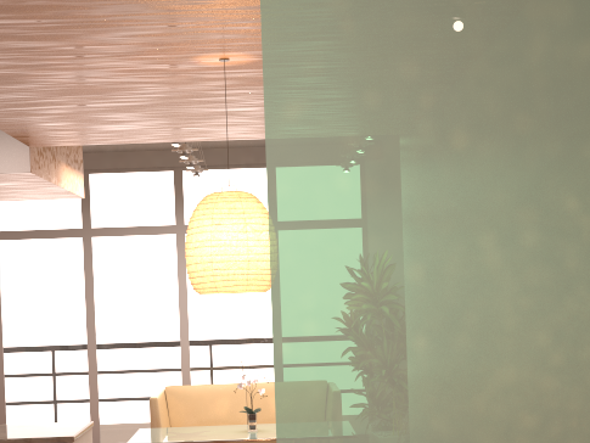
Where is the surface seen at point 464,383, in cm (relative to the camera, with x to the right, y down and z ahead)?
(33, 31, 206)

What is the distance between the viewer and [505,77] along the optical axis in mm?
2100

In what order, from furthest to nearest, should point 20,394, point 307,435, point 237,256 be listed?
point 20,394 > point 237,256 > point 307,435

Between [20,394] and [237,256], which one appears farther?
[20,394]

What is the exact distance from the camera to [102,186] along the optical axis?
11.8 meters

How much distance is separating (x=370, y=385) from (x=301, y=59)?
640 millimetres

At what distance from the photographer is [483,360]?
2066 millimetres

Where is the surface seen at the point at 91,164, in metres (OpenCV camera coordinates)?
(-2.21, -0.61, 11.76)

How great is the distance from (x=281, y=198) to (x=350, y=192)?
0.44 ft

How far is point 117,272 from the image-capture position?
11.7 m

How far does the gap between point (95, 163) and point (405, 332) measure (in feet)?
32.8

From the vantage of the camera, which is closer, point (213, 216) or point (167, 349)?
point (213, 216)

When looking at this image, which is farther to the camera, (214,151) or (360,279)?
(214,151)

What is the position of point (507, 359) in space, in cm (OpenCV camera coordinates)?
(41, 27, 207)

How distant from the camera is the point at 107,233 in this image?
11.8 meters

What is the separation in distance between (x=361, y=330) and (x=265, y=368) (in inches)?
384

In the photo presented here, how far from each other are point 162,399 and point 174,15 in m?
6.61

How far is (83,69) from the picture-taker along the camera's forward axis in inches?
194

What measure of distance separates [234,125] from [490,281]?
4813 mm

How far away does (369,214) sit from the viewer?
6.81 ft

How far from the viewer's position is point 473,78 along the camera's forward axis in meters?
2.10

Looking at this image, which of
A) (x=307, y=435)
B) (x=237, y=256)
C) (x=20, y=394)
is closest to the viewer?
(x=307, y=435)

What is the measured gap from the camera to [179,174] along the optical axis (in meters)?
11.8
